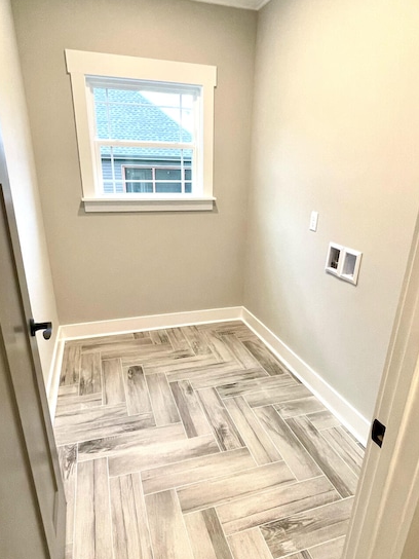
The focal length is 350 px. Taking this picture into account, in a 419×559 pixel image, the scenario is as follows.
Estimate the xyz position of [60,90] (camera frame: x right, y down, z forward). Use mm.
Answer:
(-1041, -1307, 2585)

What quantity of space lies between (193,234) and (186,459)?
1.93 meters

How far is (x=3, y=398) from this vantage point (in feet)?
2.49

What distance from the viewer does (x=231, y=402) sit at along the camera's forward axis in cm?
221

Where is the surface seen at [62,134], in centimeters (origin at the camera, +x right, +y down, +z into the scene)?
(-107, -104, 266)

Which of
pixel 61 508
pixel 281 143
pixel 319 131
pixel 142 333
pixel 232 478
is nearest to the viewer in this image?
pixel 61 508

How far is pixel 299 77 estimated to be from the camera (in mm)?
2322

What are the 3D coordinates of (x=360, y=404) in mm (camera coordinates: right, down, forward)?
(879, 729, 1913)

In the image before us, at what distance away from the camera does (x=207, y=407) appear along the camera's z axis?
2.16 meters

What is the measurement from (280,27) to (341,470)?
284cm

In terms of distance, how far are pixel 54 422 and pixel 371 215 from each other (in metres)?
2.12

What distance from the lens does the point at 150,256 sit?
3.10 metres

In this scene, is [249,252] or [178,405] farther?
[249,252]

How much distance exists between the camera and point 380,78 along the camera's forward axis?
66.5 inches

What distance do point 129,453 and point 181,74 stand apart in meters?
2.65

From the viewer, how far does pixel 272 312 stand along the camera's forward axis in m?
2.89

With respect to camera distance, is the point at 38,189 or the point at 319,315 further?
the point at 38,189

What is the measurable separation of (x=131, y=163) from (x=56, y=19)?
98cm

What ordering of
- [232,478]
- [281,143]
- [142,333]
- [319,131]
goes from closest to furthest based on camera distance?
[232,478], [319,131], [281,143], [142,333]

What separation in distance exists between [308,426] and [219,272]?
5.58 ft

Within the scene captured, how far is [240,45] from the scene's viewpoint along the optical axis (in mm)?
2834

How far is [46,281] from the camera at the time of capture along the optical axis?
8.53 feet

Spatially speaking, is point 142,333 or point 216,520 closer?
point 216,520
